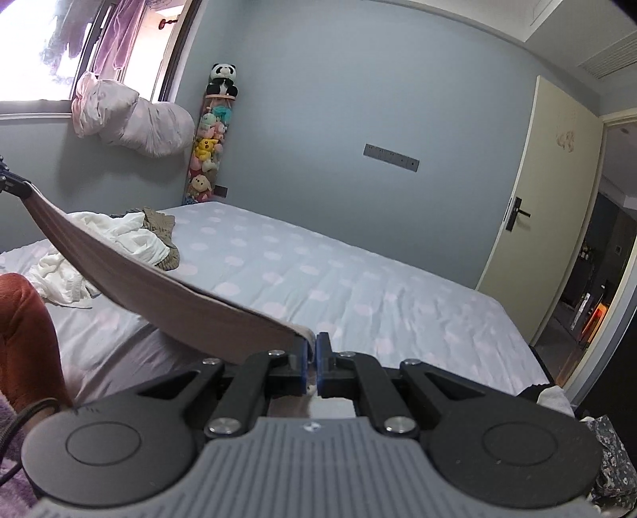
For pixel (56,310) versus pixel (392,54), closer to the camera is pixel (56,310).
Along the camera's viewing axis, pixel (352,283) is 107 centimetres out.
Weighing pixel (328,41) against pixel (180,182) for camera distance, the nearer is pixel (328,41).
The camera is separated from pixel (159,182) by 202 centimetres.
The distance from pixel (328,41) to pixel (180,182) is 167 centimetres.
